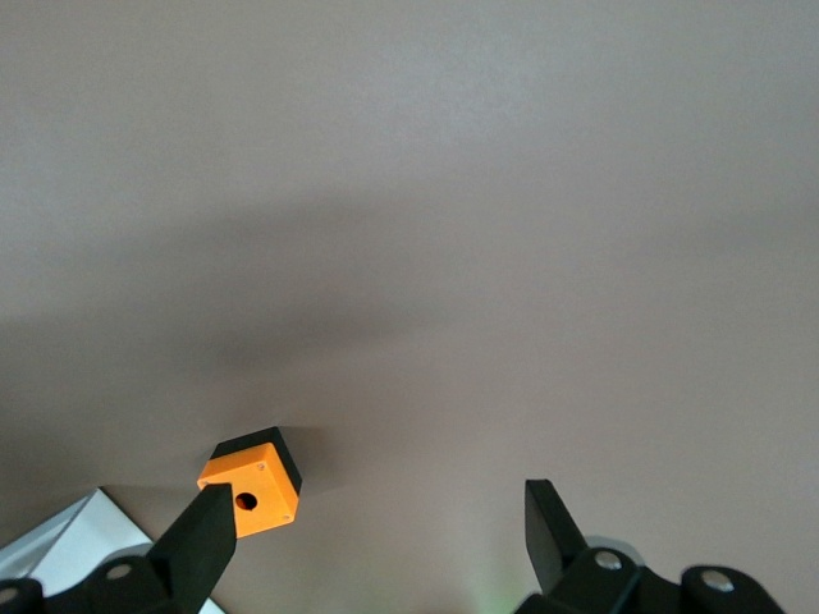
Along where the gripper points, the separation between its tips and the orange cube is 30.5cm.
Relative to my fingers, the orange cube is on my left.
